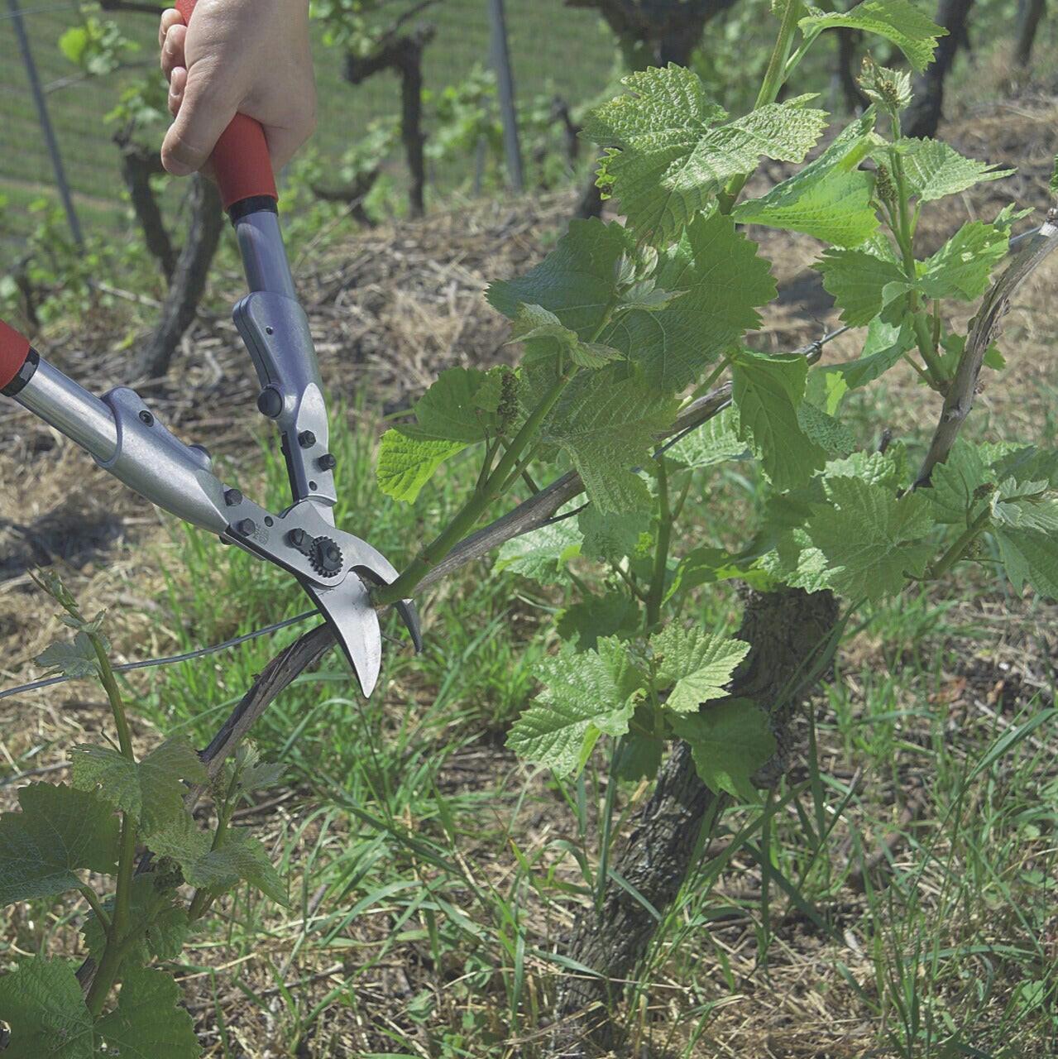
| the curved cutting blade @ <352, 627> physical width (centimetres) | 3 |
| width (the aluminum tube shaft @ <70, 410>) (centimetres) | 3 |
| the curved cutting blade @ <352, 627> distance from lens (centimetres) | 106 |
